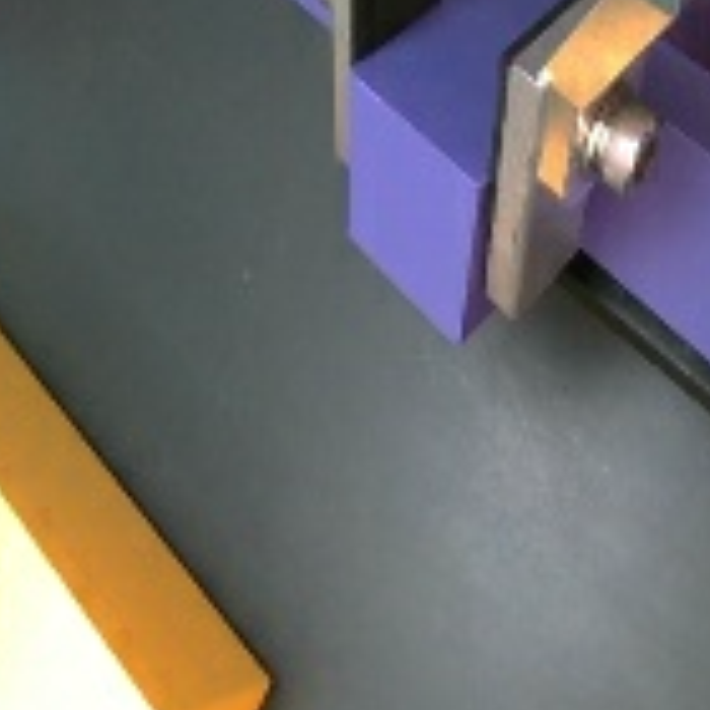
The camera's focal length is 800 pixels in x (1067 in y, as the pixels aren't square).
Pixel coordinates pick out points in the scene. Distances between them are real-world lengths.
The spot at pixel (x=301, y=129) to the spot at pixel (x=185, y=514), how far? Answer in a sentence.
The direct distance between the spot at pixel (x=301, y=129) and the spot at pixel (x=185, y=514) works out to 99 mm.

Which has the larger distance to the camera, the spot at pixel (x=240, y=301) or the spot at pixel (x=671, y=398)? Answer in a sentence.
In this photo, of the spot at pixel (x=240, y=301) and the spot at pixel (x=671, y=398), the more distant one is the spot at pixel (x=240, y=301).

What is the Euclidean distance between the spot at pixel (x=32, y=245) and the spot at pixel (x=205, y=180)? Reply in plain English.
Straight-line distance, the spot at pixel (x=32, y=245) to the spot at pixel (x=205, y=180): 76 mm.

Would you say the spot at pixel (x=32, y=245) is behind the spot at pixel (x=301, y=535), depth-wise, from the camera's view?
Yep

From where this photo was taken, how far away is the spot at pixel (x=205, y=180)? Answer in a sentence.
The camera sees the spot at pixel (x=205, y=180) at a depth of 267 mm.

